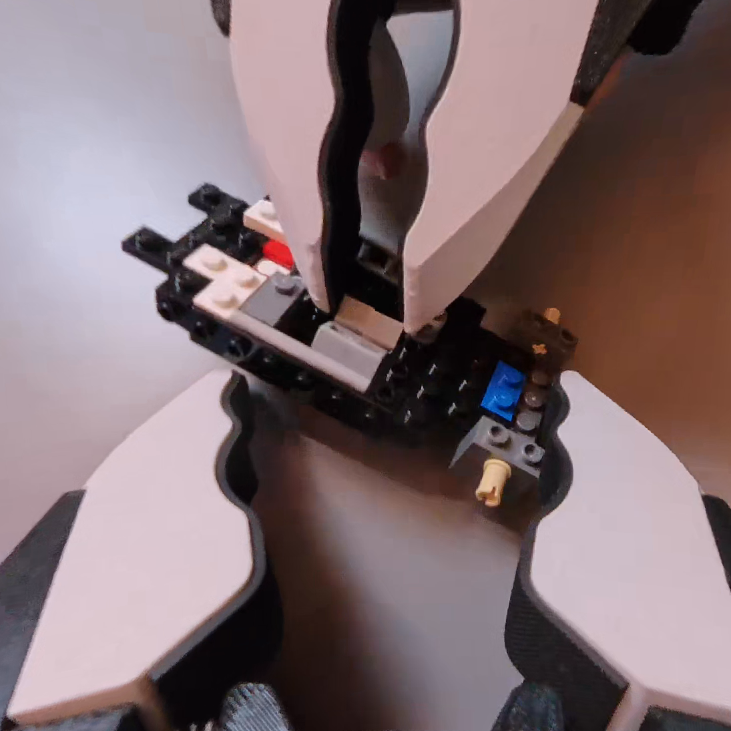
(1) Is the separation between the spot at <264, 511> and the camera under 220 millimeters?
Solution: Yep.
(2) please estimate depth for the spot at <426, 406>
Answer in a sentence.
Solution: The camera sees the spot at <426, 406> at a depth of 4.6 inches.
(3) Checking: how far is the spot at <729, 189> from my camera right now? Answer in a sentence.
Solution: From the viewpoint of this photo, the spot at <729, 189> is 6.5 inches away.
